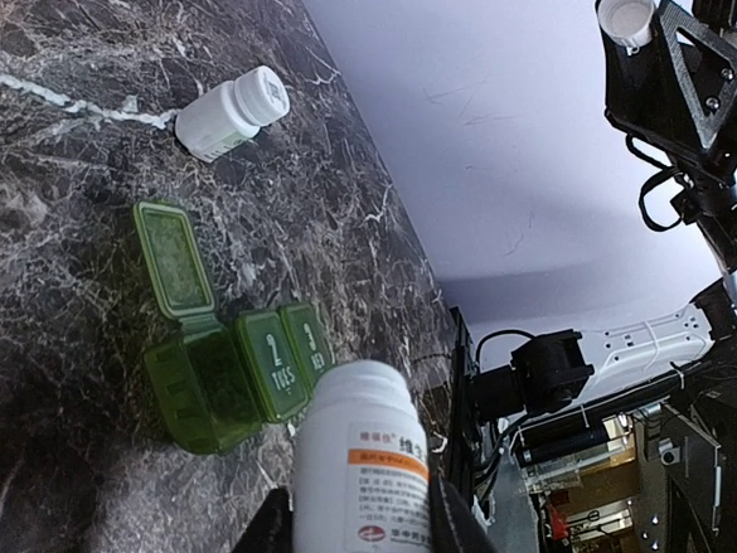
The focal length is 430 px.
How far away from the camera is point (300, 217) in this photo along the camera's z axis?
27.7cm

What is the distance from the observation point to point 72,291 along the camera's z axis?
108 mm

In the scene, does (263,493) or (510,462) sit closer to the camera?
(263,493)

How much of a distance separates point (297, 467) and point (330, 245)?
0.756ft

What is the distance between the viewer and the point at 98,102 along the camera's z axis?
13.8 cm

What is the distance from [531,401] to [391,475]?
0.431 metres

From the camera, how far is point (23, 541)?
0.214 ft

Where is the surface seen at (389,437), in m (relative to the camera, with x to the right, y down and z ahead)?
(0.005, 0.034, 0.088)

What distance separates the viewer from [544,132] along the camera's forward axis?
1.972 feet

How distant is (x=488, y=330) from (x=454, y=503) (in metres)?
0.680

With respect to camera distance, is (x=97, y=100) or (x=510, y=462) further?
(x=510, y=462)

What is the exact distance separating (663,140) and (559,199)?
457mm

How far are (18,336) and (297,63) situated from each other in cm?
38.6

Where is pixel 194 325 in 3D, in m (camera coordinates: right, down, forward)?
(-0.054, 0.015, 0.126)

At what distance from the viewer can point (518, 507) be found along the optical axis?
2.123ft

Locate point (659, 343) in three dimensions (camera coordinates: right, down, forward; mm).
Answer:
(350, 80, 435)

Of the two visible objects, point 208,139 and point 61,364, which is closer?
point 61,364

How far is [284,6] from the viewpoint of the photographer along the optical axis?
0.435m

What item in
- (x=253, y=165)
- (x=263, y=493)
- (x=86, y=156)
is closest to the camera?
(x=86, y=156)

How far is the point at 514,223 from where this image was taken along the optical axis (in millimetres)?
659

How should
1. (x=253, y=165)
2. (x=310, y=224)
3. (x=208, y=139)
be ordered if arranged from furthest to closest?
1. (x=310, y=224)
2. (x=253, y=165)
3. (x=208, y=139)

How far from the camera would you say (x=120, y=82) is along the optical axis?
152 millimetres

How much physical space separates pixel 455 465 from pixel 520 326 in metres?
0.380
